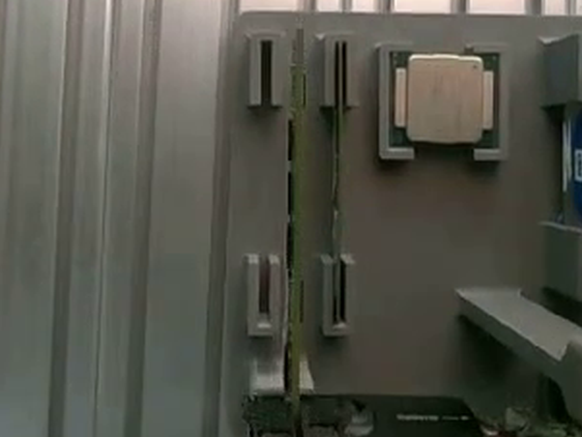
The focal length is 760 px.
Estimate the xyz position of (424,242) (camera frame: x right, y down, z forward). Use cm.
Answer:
(6.7, 1.2, 39.4)

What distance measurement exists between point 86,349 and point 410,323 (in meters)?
0.166

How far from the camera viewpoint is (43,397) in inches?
15.47

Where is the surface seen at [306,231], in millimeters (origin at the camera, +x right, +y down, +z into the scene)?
(7, 6, 388)

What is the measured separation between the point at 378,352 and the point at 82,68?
20.9 cm

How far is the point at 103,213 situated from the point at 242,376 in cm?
10.9

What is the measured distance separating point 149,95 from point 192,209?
0.063m

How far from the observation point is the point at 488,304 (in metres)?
0.374

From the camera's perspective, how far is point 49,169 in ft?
1.261

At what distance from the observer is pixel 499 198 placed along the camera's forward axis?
0.396 meters

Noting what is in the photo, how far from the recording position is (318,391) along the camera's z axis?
0.391 m

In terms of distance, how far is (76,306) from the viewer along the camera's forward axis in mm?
391

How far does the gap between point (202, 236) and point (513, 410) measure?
171 millimetres

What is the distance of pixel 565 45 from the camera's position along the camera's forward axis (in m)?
0.369

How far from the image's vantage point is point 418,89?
14.72 inches

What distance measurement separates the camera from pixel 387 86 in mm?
376

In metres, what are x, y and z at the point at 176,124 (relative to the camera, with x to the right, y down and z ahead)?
(-0.059, -0.048, 0.387)

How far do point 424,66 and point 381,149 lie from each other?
0.046 metres
